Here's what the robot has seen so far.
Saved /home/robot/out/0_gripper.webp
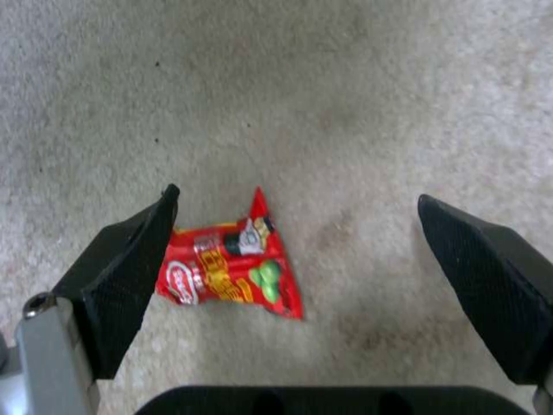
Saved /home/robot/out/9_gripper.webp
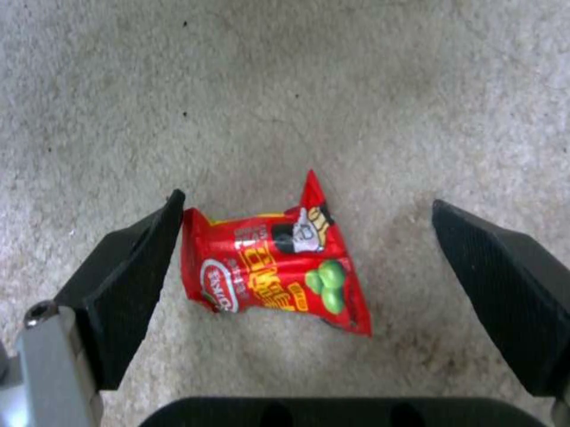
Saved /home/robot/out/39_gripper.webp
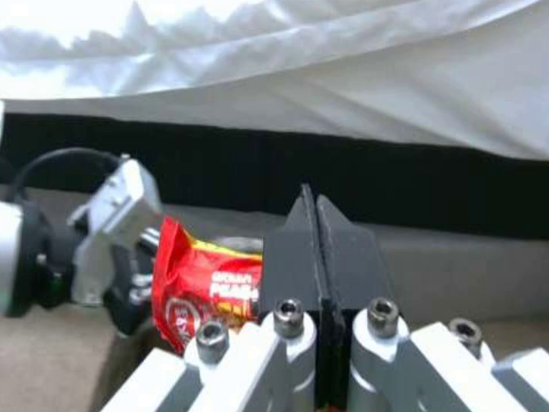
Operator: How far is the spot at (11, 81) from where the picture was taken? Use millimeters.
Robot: Roughly 485 millimetres from the viewpoint.
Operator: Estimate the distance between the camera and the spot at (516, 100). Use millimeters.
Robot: 463 millimetres.
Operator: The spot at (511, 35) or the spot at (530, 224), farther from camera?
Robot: Looks like the spot at (530, 224).
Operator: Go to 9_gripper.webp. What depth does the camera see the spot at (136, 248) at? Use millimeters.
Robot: It's roughly 88 millimetres from the lens.
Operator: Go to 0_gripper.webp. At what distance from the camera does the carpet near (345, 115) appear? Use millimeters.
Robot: The carpet near (345, 115) sits about 170 millimetres away.
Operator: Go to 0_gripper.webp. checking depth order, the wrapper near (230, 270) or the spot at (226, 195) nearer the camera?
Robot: I'd say the wrapper near (230, 270).
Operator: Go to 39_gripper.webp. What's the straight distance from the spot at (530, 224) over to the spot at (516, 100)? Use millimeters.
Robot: Just about 217 millimetres.
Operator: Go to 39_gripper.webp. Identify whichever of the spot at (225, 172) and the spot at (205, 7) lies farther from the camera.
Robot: The spot at (225, 172) is further.
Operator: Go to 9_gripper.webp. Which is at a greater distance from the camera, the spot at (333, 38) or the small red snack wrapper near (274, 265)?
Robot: The spot at (333, 38) is the more distant one.
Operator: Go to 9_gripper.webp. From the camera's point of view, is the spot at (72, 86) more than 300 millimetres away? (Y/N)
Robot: N
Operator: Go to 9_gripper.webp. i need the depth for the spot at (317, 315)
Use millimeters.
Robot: Roughly 124 millimetres from the viewpoint.
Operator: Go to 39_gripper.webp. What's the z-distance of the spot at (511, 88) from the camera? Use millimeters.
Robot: The depth is 458 millimetres.
